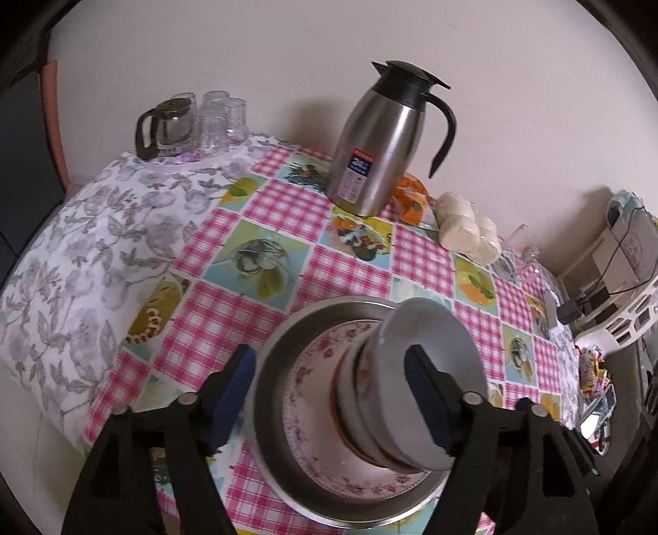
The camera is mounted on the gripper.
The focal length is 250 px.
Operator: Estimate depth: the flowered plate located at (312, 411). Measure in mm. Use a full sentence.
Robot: The range from the camera to the flowered plate located at (312, 411) is 208 millimeters.
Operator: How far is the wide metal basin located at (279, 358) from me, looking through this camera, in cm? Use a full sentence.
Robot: The wide metal basin located at (279, 358) lies at roughly 21 centimeters from the camera.
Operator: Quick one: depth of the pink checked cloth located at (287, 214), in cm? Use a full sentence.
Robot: The distance from the camera to the pink checked cloth located at (287, 214) is 39 centimeters.
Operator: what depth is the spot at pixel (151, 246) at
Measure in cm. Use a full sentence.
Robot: The spot at pixel (151, 246) is at a depth of 29 centimeters.
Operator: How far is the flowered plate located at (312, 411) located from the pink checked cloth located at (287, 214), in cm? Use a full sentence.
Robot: The distance separating the flowered plate located at (312, 411) and the pink checked cloth located at (287, 214) is roughly 29 centimeters.
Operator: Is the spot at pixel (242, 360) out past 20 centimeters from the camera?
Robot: No
